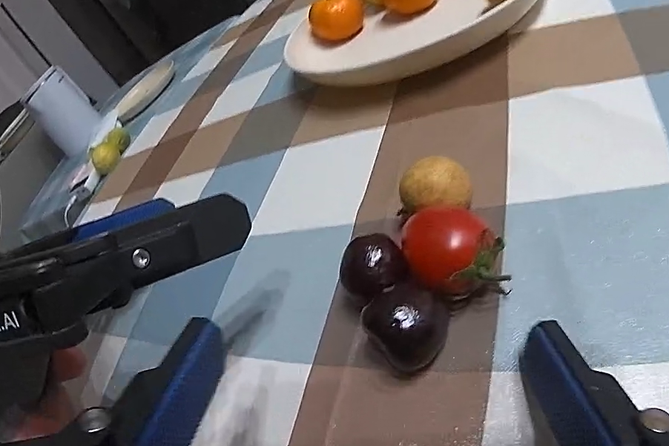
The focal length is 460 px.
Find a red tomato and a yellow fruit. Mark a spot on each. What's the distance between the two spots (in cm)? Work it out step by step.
Red tomato: pixel (452, 251), depth ~ 14.0 cm
Yellow fruit: pixel (435, 181), depth ~ 16.7 cm
Offset across the image ~ 2.4 cm
Depth offset = 16.7 - 14.0 = 2.7 cm
Distance = sqrt(offset across the image**2 + depth offset**2) = sqrt(2.4**2 + 2.7**2) = 3.6 cm
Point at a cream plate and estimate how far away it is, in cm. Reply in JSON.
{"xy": [435, 47], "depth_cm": 23.1}
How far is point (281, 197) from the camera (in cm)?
24.8
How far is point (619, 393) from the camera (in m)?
0.080
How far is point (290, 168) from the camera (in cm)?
26.3
